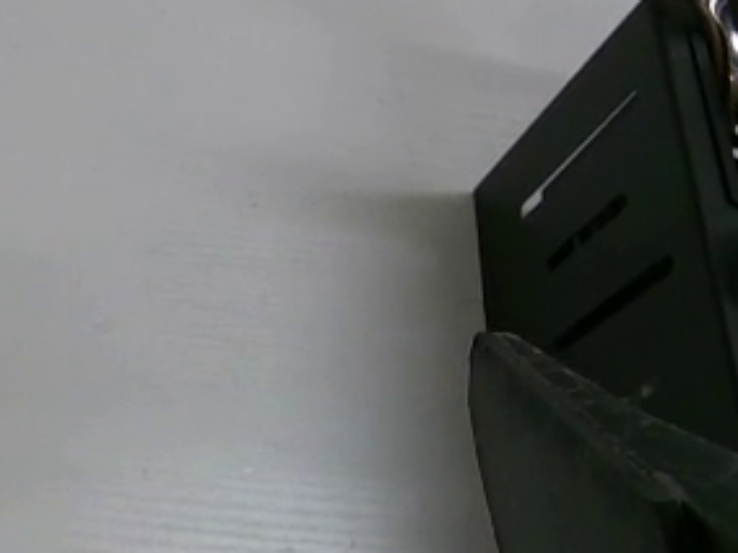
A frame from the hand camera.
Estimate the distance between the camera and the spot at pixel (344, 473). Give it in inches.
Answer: Approx. 14.4 inches.
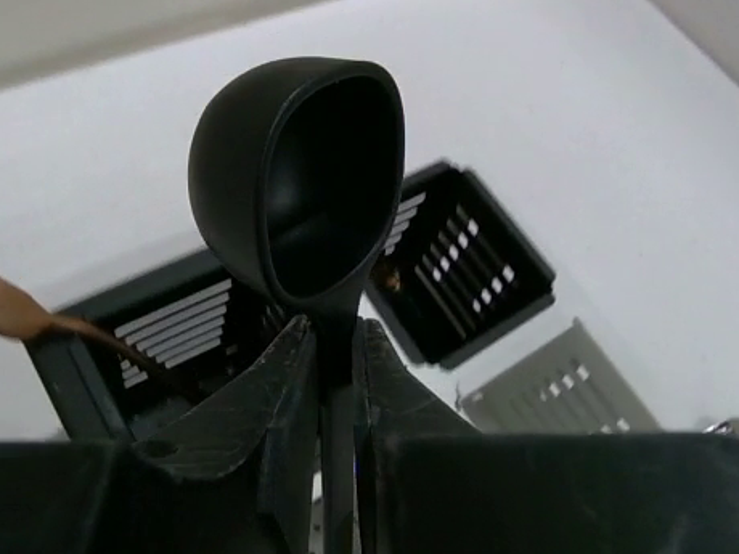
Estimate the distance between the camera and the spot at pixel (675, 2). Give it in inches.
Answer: Approx. 26.2 inches.
